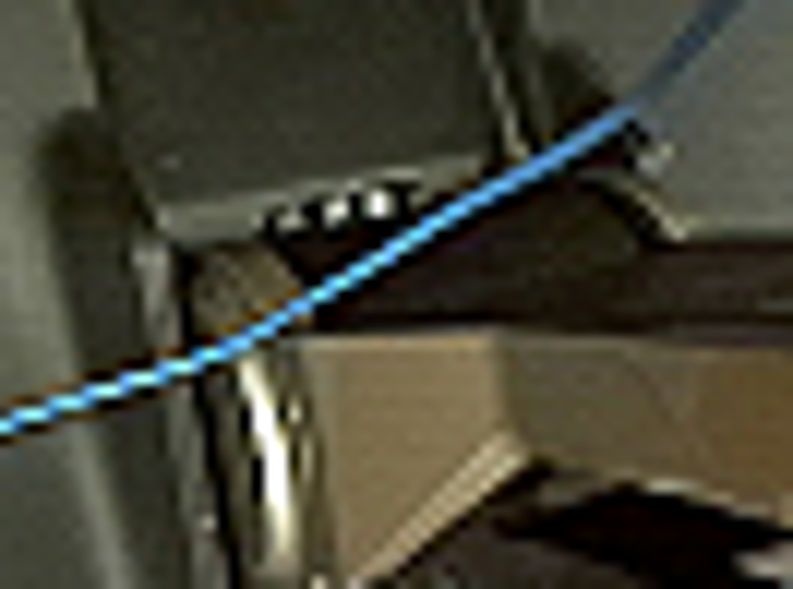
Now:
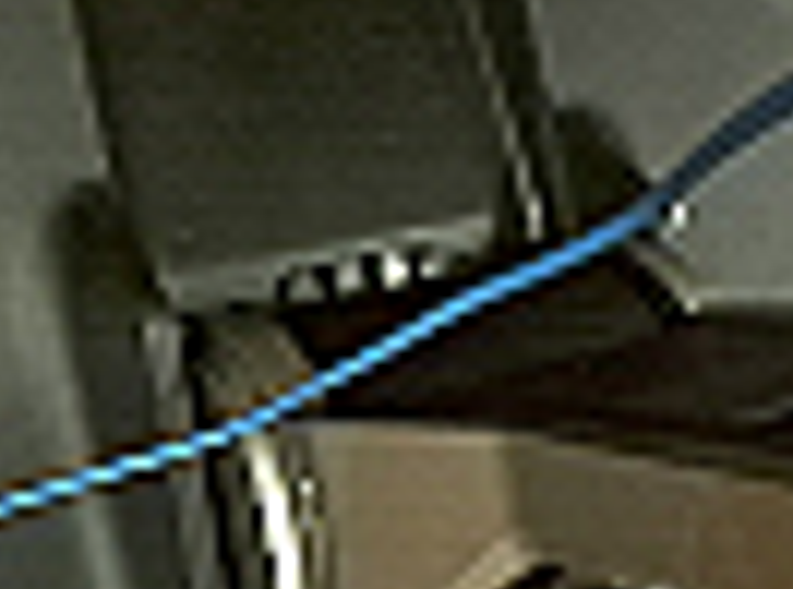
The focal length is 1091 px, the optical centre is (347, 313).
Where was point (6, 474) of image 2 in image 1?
[4, 393]
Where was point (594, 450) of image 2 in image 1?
[585, 336]
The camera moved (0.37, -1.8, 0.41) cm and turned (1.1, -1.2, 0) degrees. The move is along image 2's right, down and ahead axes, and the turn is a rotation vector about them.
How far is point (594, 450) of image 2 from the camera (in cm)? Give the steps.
In image 1: (585, 336)
Lens distortion: small
Corrected for the turn = (585, 336) rotated by (-1.1, 1.2, 0) degrees = (609, 357)
Disparity in y = 357 - 450 = -93 px
Pixels from centre = 357 - 313 = 44 px
Depth = (focal length · move down - pixels from centre · move ahead) / disparity = (1091 · (-1.8) - 44 · 0.41) / (-93) = (-1963.8 - 18.04) / (-93) = -1981.84 / (-93) = 21.3 cm
